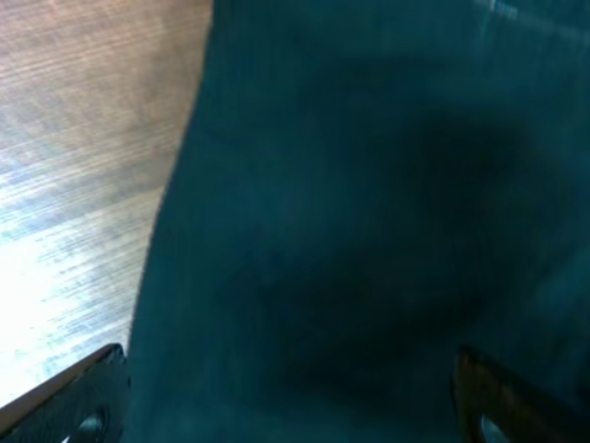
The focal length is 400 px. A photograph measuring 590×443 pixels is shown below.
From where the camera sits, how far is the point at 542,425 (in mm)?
62

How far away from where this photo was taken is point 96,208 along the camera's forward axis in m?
0.16

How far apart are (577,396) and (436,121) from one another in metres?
0.16

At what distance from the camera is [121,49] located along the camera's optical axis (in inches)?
6.27

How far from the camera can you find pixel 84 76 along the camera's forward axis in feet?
0.51

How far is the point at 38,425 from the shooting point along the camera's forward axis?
0.207ft

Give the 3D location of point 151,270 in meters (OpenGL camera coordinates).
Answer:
(-0.059, -0.020, -0.165)

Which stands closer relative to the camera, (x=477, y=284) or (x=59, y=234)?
(x=59, y=234)

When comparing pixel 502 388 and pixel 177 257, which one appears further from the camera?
pixel 177 257

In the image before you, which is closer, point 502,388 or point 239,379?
point 502,388

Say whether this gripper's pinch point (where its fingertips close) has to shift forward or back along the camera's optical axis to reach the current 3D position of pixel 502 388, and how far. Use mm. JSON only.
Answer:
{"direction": "back", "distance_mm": 22}

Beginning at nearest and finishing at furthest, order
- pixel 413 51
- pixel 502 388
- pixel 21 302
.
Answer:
pixel 502 388 < pixel 21 302 < pixel 413 51

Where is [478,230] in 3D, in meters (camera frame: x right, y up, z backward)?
(0.092, -0.005, -0.199)

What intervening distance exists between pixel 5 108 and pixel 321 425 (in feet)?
0.60

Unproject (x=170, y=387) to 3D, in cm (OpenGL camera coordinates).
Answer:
(-5.2, -6.8, -16.4)

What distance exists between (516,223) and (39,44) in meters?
0.23

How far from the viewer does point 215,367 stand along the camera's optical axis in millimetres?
169

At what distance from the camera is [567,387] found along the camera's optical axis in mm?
204

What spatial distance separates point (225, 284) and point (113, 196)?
0.06m

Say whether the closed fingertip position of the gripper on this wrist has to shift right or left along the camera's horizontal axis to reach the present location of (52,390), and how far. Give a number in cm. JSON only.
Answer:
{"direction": "left", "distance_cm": 4.1}

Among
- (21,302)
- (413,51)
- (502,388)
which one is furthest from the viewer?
(413,51)

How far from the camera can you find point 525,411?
66 millimetres

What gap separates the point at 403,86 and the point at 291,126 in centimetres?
5.7

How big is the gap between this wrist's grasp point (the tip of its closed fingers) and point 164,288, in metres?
0.09

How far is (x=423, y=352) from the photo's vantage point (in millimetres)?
190

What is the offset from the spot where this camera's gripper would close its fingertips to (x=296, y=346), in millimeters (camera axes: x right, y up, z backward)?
(2, -22, -83)

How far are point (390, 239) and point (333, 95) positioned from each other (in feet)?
0.23
